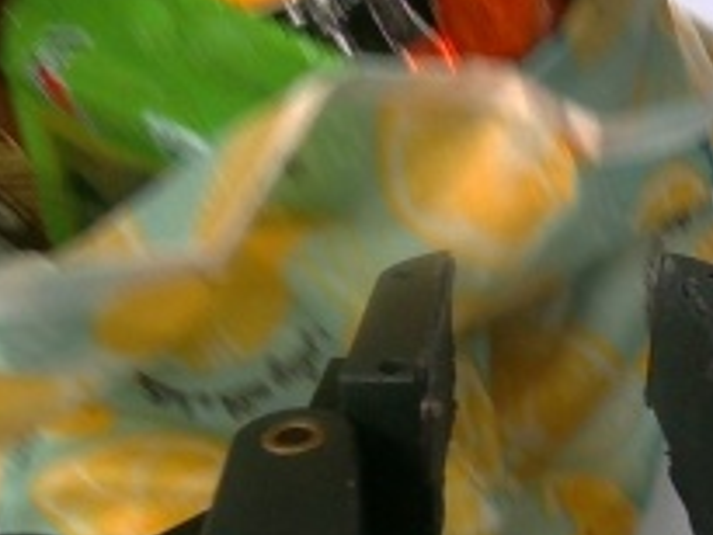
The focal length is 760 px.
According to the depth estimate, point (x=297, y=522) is 2.3 inches from the camera.
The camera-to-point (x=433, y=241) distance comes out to 5.6 inches.
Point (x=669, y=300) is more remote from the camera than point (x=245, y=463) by 1.0 inches.
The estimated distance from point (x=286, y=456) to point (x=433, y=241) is 3.1 inches.
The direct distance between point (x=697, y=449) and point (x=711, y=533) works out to 0.4 inches.
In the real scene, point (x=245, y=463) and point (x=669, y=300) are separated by 2.2 inches, point to point.
